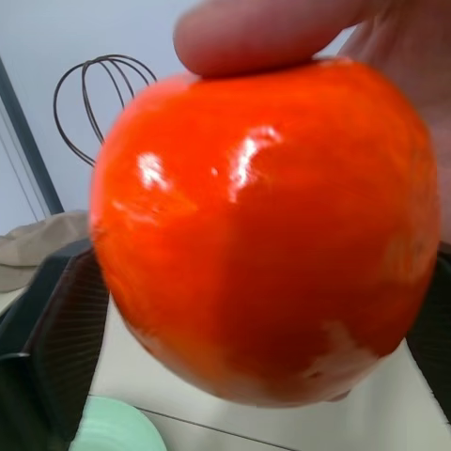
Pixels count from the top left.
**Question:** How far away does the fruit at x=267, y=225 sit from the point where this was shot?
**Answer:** approx. 53mm

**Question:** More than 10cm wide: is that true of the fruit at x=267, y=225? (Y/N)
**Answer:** N

